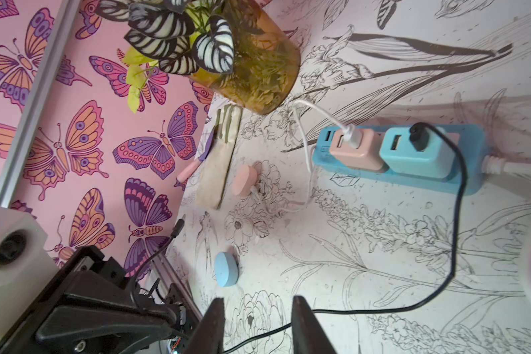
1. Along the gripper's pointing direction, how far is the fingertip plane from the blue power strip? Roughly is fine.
11 centimetres
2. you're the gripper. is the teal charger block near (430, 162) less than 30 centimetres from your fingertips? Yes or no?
yes
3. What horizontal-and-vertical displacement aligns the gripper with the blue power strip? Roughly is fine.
17 centimetres right, 4 centimetres up
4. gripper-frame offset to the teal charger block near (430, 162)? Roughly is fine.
12 centimetres right, 3 centimetres up, 9 centimetres forward
